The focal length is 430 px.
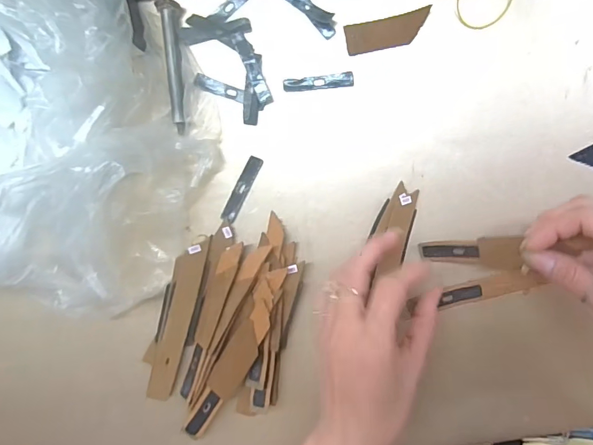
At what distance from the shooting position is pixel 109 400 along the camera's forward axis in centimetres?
37.0

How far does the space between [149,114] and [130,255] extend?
10.5 cm

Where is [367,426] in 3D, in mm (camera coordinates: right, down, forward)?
(45, 122, 263)

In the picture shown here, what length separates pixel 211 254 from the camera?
339 millimetres

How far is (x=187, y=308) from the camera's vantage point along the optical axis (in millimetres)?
348

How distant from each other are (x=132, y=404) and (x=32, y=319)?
0.097 m

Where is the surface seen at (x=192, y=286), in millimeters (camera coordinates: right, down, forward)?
(-74, 47, 344)

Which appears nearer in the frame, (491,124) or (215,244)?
(491,124)

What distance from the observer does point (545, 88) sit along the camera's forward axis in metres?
0.288

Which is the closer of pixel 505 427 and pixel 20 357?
pixel 505 427

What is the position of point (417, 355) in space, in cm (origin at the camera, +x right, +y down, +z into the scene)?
(8.2, 8.8, 28.1)

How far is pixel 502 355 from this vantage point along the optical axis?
317mm

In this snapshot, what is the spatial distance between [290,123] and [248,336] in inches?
6.34

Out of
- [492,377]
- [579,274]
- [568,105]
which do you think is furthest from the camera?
[492,377]

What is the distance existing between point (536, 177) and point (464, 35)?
0.401ft

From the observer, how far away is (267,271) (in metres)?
0.325

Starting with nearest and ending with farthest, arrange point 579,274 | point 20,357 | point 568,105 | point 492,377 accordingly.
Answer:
1. point 579,274
2. point 568,105
3. point 492,377
4. point 20,357

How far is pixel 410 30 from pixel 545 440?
0.345 metres

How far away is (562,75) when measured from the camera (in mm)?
285

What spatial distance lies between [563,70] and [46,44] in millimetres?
348

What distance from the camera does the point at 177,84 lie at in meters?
0.324

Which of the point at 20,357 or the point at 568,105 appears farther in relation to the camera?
the point at 20,357

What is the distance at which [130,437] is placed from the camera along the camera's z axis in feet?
1.220
